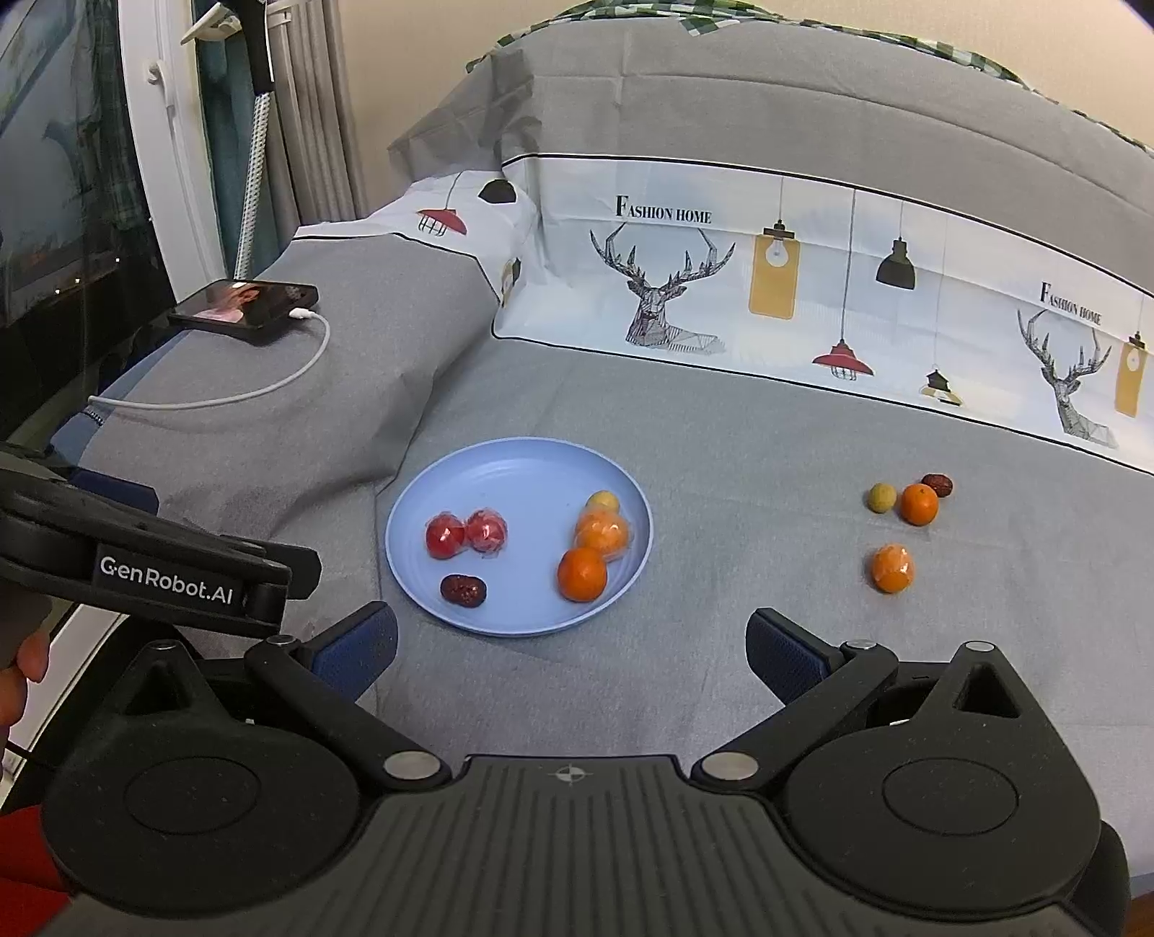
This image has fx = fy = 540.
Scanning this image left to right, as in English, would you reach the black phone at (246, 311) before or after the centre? Before
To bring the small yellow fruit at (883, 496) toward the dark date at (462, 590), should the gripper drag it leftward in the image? Yes
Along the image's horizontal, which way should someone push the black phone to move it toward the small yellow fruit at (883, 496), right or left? Right
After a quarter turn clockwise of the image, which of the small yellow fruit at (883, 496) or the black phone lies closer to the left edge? The small yellow fruit
